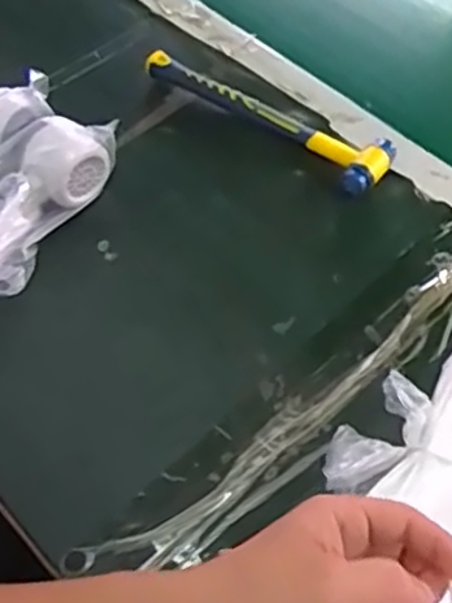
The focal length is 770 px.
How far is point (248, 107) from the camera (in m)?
0.669
